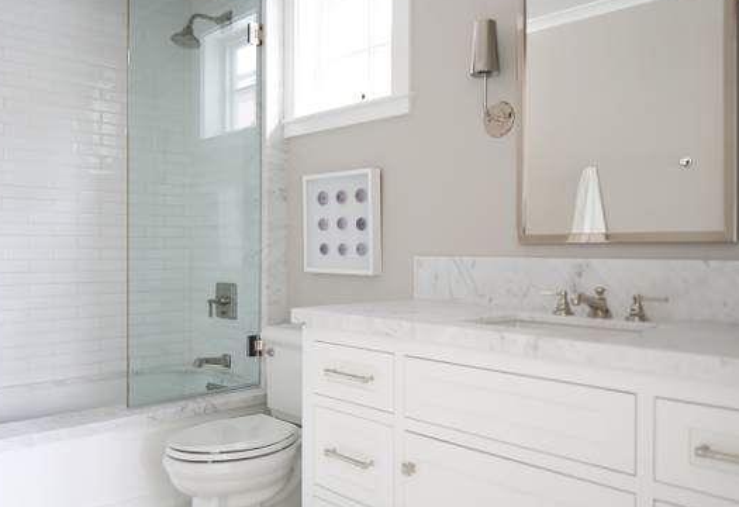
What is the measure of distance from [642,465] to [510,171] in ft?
3.65

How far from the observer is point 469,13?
87.8 inches

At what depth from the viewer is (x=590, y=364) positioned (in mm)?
1258

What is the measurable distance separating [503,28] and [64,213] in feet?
7.70

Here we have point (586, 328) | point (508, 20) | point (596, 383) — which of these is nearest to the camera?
point (596, 383)

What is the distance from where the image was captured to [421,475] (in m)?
1.56

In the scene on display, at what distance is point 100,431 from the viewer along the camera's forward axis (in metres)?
2.29

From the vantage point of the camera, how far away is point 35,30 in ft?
10.3

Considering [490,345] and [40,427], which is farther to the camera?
[40,427]

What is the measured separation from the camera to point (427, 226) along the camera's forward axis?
2.34m

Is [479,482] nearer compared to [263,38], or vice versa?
[479,482]

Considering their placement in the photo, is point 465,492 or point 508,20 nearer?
point 465,492

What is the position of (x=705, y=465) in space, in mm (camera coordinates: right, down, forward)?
(581, 368, 1117)

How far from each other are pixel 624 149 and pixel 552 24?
0.46 meters

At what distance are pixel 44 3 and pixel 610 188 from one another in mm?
2884

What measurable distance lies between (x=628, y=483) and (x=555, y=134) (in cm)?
109

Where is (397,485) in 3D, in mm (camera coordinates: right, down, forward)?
(72, 597, 1612)

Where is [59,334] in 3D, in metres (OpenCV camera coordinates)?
(-1.61, 0.42, 3.18)

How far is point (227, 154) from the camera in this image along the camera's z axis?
2762 millimetres

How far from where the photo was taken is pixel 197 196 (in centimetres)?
265

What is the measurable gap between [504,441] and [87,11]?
3115 mm

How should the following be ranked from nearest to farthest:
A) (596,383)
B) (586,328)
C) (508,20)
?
(596,383), (586,328), (508,20)

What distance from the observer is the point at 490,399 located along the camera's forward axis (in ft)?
4.67
